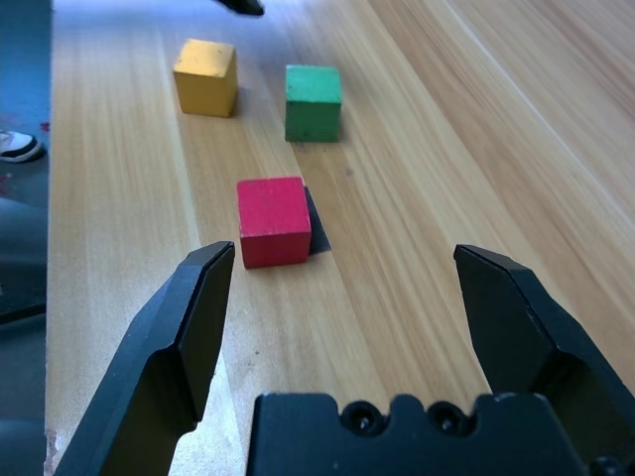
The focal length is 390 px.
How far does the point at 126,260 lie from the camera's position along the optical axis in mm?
241

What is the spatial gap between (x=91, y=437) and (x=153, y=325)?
2.5cm

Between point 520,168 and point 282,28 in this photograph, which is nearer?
point 520,168

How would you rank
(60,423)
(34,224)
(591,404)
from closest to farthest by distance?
1. (591,404)
2. (60,423)
3. (34,224)

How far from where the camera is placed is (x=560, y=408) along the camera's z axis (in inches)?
3.19

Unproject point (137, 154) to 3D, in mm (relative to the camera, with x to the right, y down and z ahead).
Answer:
(-127, -60, 285)

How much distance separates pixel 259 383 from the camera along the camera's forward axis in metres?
0.210

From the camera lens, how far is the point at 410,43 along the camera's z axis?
1.262 feet

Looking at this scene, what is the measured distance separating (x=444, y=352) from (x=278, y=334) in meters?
0.097

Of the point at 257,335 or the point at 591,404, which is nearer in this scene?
the point at 591,404

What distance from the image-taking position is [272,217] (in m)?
0.220

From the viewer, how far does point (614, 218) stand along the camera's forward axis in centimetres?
28.9

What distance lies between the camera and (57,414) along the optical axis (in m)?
0.194

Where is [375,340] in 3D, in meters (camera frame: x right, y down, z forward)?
(0.037, 0.061, 0.227)

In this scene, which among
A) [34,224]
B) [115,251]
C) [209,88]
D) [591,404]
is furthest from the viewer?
[34,224]

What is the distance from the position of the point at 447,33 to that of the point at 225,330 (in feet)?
1.209

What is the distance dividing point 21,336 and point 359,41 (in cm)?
101.6

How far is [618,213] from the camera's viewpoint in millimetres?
291

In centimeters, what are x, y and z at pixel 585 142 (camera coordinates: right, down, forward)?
(23.5, -8.0, 33.0)

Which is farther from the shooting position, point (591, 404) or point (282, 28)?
point (282, 28)

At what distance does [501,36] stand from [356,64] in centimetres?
17.0

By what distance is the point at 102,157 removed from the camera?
0.281 m

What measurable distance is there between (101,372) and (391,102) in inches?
11.49
